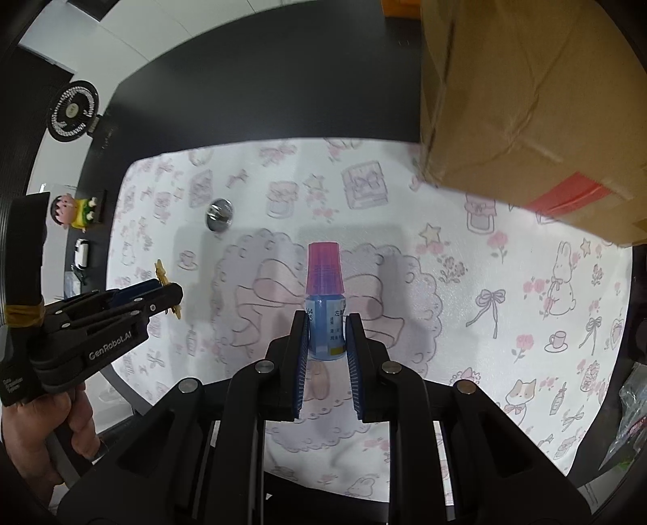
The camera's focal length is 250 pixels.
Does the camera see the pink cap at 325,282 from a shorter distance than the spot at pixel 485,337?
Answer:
Yes.
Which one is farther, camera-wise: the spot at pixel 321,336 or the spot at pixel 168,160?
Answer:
The spot at pixel 168,160.
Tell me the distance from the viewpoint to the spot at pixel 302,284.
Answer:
Approx. 23.4 centimeters.
